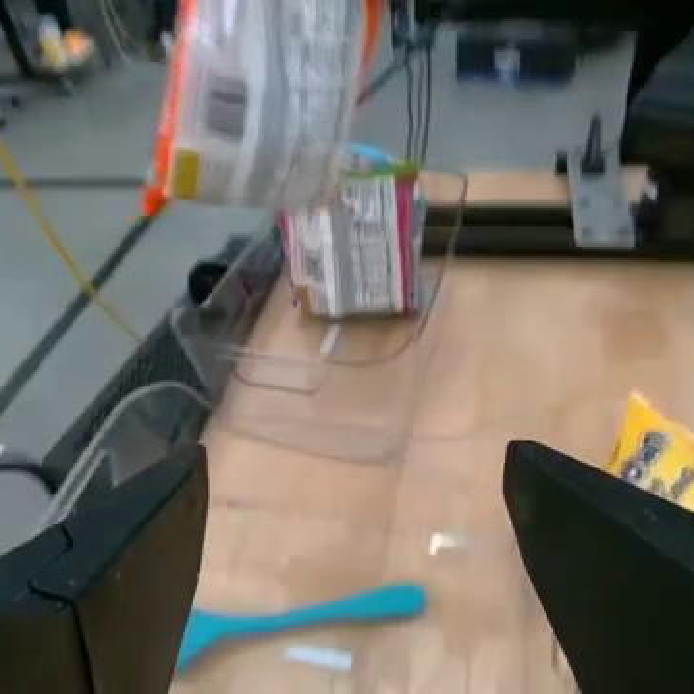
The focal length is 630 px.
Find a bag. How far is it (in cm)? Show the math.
Pixel: (251, 95)
Edge pixels: (164, 106), (351, 106)
Size in pixels = 351 - 164 = 187 px
Real size ≈ 9.4 cm
Depth = focal length × real size / size in pixels = 630 × 9.4 / 187 = 31.7 cm
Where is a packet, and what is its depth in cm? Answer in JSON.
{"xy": [357, 241], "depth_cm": 50.0}
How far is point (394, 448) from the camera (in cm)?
45.0
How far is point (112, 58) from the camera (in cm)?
410.0
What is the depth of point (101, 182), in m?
2.89
